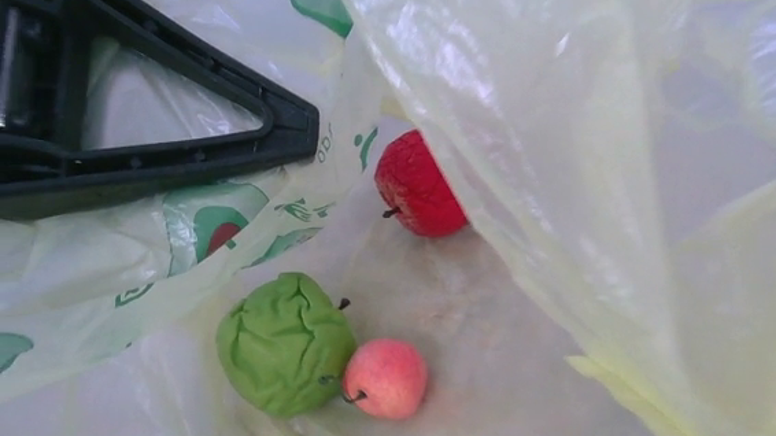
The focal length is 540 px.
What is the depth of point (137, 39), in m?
0.14
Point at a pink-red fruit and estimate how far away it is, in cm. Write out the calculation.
Position in the image: (385, 377)
Opposite edges: (346, 366), (425, 389)
Size in pixels = √((425 − 346)² + (389 − 366)²) = 82 px
Real size ≈ 4.1 cm
Distance from the camera = focal length × real size ÷ size in pixels = 540 × 4.1 ÷ 82 = 27.0 cm
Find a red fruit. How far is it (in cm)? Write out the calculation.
Position in the image: (418, 185)
Opposite edges: (387, 146), (438, 238)
Size in pixels = √((438 − 387)² + (238 − 146)²) = 105 px
Real size ≈ 6.6 cm
Distance from the camera = focal length × real size ÷ size in pixels = 540 × 6.6 ÷ 105 = 33.9 cm
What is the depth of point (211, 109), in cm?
14.8
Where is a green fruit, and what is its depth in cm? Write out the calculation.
Position in the image: (284, 343)
Opposite edges: (255, 289), (327, 401)
Size in pixels = √((327 − 255)² + (401 − 289)²) = 133 px
Real size ≈ 6.8 cm
Distance from the camera = focal length × real size ÷ size in pixels = 540 × 6.8 ÷ 133 = 27.6 cm
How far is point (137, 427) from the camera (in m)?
0.35
